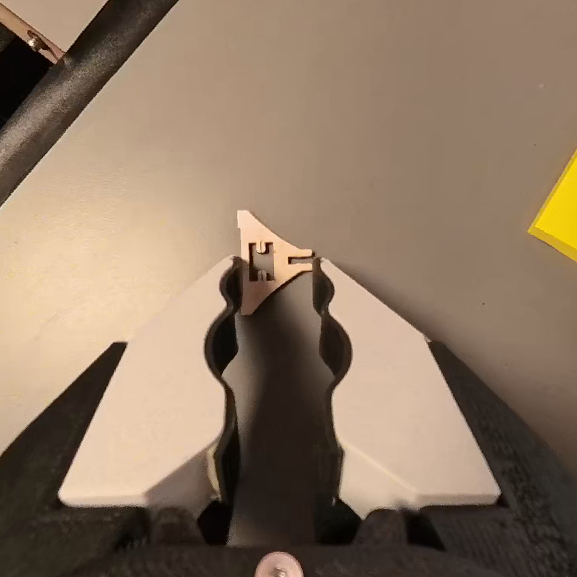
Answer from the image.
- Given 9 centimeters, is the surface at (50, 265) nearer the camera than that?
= no
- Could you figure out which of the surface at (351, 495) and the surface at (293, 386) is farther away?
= surface at (293, 386)
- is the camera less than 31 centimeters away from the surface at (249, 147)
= yes
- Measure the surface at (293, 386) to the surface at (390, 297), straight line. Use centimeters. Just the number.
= 5.0
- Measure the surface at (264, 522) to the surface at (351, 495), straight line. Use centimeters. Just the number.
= 8.8
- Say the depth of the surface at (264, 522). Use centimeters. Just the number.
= 14.3
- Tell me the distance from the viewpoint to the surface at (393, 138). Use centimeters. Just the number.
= 16.2
